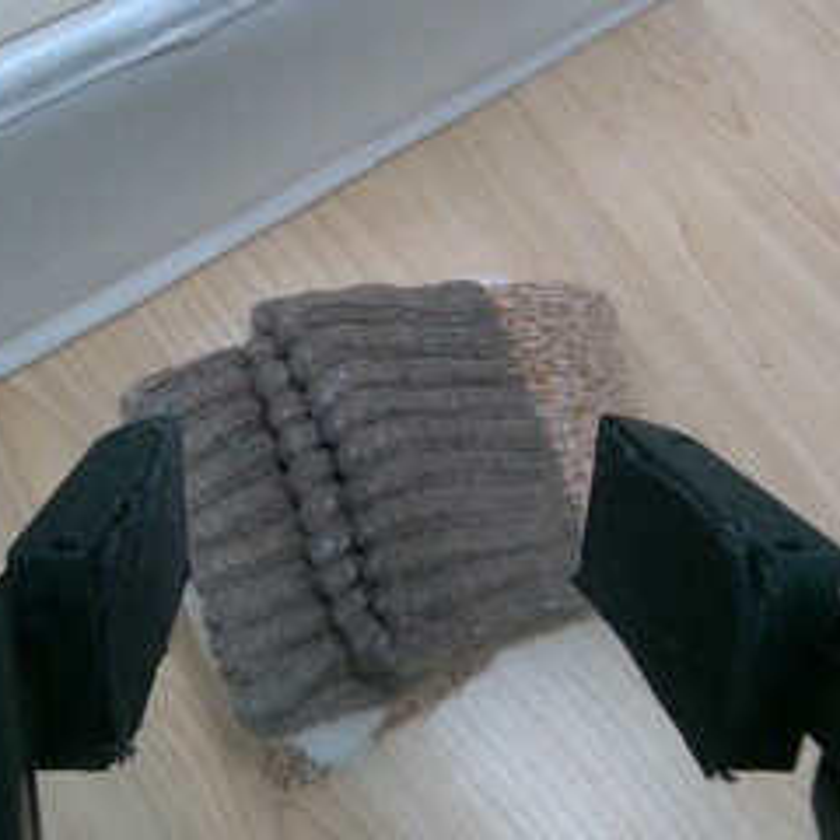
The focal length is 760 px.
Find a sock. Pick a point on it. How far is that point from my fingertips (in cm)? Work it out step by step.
Where the fingertips would meet: pixel (384, 463), depth ≈ 11.2 cm
Sock: pixel (390, 509), depth ≈ 15.1 cm
Forward = object depth - fingertip depth = 15.1 - 11.2 = 3.9 cm
Right of the fingertips ≈ 0.4 cm
Down from the fingertips ≈ 1.1 cm
Straight-line distance = sqrt(forward^2 + right^2 + down^2) = sqrt(3.9^2 + 0.4^2 + 1.1^2) = 4.1 cm
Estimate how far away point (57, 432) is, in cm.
23.5
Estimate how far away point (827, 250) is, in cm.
27.8
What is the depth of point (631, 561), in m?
0.090
